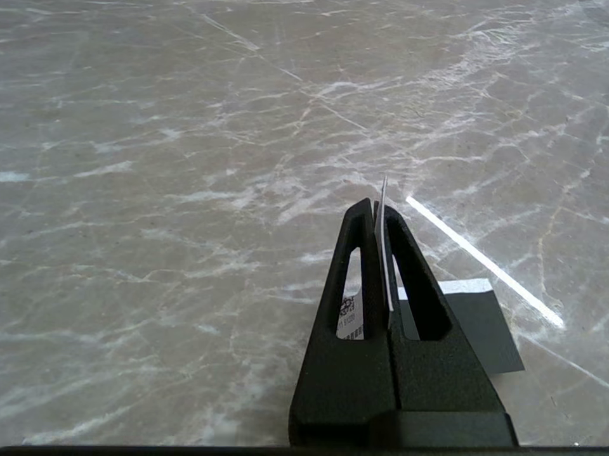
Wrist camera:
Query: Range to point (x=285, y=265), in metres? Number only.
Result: 0.174
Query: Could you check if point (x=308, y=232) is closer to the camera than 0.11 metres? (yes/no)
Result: No.
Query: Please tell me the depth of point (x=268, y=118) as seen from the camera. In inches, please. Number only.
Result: 10.4
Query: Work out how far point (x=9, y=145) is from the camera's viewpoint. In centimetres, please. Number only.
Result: 22.1
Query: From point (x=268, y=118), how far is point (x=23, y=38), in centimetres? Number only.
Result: 20.5
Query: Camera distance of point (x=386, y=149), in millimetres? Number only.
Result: 247
